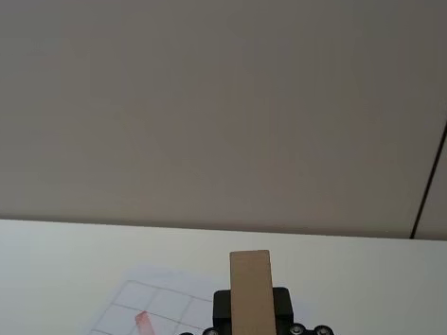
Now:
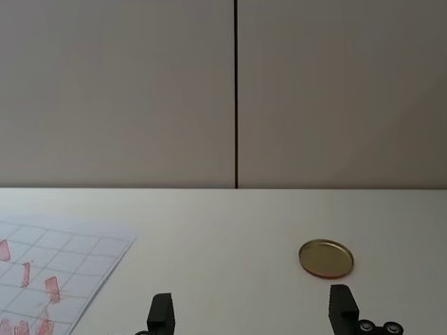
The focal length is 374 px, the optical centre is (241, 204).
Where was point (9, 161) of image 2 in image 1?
[135, 193]
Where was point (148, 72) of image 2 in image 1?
[339, 89]
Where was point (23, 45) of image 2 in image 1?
[173, 54]
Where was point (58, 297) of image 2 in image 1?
out of view
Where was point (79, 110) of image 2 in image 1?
[232, 136]
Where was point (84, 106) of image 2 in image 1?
[241, 132]
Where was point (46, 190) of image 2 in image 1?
[178, 231]
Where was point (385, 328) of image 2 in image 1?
on the gripper
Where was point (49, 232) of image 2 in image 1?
[197, 300]
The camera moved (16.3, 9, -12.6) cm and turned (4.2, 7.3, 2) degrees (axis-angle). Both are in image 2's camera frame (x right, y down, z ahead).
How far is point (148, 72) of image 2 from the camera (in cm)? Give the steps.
Same point in image 1: (339, 89)
Lens distortion: small
Without the rotation = (339, 89) rotated by (-4.2, -7.3, -2) degrees = (285, 118)
Shift in x = 285 - 148 = 137 px
Pixels from centre = 285 - 241 = 44 px
Depth = (focal length · move right - pixels from centre · move ahead) / shift = (374 · 16.3 - 44 · (-12.6)) / 137 = (6096.2 - (-554.4)) / 137 = 6650.6 / 137 = 48.5 cm
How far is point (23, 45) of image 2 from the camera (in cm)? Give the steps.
Same point in image 1: (173, 54)
Lens distortion: small
Without the rotation = (173, 54) rotated by (-4.2, -7.3, -2) degrees = (120, 84)
Shift in x = 120 - 23 = 97 px
Pixels from centre = 120 - 241 = -121 px
Depth = (focal length · move right - pixels from centre · move ahead) / shift = (374 · 16.3 - (-121) · (-12.6)) / 97 = (6096.2 - 1524.6) / 97 = 4571.6 / 97 = 47.1 cm
